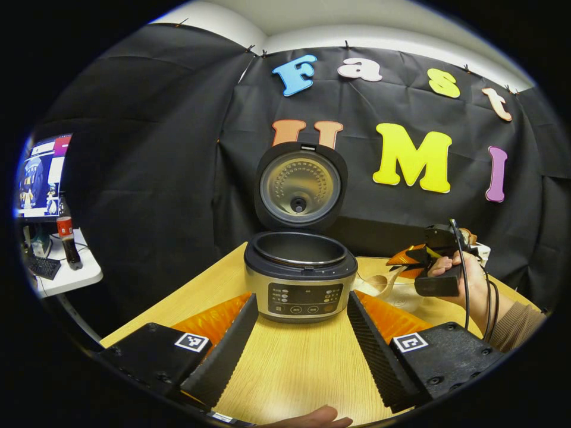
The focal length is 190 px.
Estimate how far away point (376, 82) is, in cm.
59.8
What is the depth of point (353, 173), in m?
0.69
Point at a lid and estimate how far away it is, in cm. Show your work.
Pixel: (300, 191)
Endpoints: (256, 185), (345, 186)
Apparent size = sqrt((345 - 256)**2 + (186 - 185)**2) = 89 px
Physical size ~ 19.5 cm
Distance from the camera = focal length * physical size / apparent size = 190 * 19.5 / 89 = 41.6 cm
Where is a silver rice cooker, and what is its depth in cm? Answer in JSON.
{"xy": [300, 262], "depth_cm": 26.7}
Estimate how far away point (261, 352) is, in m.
0.20
